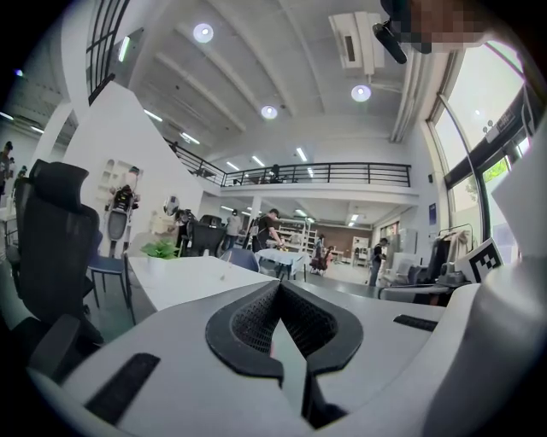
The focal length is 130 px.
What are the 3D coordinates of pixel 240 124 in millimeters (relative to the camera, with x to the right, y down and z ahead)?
(-1705, -4438, 5199)

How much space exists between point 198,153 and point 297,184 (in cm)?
658.4

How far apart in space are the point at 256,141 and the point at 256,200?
3.120 metres

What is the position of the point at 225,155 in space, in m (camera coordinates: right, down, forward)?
(-2.770, -3.355, 6.293)

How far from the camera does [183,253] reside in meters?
1.601

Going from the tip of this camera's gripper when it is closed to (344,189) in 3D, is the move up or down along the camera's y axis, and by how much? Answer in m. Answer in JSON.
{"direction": "up", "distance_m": 0.838}

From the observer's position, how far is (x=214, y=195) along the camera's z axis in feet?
17.749

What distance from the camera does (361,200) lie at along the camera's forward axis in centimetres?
317.3

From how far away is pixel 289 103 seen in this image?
3.868 metres

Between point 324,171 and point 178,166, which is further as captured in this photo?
point 324,171

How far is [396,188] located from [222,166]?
8871mm

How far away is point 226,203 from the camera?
6.393 meters

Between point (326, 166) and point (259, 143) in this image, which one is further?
point (259, 143)

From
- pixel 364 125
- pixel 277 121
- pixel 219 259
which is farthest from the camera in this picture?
pixel 277 121

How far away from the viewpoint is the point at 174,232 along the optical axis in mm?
2408

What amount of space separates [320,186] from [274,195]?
60.03 inches

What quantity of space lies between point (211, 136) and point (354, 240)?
9.268m

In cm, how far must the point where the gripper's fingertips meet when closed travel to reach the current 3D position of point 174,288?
58.7

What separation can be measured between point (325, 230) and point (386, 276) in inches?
171.46

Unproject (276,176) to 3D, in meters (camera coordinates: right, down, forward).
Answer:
(-0.009, -1.589, 4.774)

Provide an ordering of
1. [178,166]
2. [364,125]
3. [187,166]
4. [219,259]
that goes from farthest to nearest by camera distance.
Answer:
[187,166] > [364,125] > [178,166] > [219,259]

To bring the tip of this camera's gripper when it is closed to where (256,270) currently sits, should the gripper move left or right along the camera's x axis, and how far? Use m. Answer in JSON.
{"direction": "left", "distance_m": 0.219}

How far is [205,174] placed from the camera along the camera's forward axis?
5.193 m

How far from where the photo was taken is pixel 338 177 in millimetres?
3757

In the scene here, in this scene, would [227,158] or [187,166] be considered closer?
[187,166]

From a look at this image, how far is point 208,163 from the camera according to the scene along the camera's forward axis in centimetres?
501.5

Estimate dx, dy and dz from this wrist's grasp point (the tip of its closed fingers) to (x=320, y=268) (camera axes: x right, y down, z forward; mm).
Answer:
(1367, 1558, 3728)
